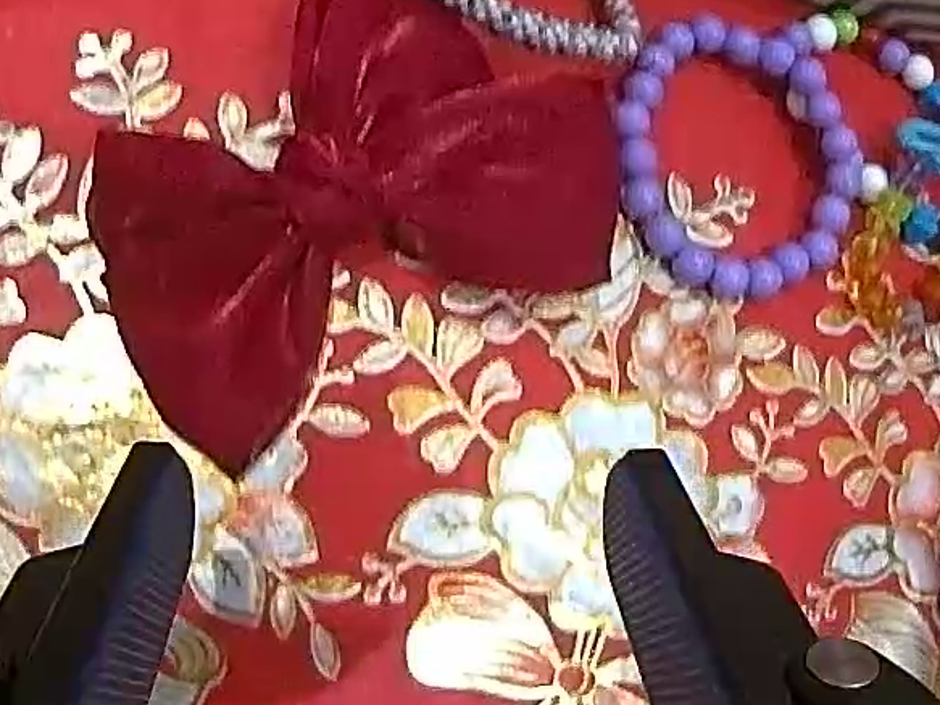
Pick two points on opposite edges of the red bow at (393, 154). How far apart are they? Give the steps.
Physical size ≈ 9.8 cm
Opposite edges: (111, 300), (550, 74)
Size in pixels = sqrt((550 - 111)^2 + (300 - 74)^2) = 494 px
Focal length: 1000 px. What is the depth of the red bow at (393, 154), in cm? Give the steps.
Depth = focal length * physical size / size in pixels = 1000 * 9.8 / 494 = 19.8 cm
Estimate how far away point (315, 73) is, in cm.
19.2
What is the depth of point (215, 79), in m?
0.212
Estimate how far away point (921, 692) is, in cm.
7.1
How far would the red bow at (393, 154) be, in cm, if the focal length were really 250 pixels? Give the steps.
Depth = focal length * physical size / size in pixels = 250 * 9.8 / 494 = 5.0 cm
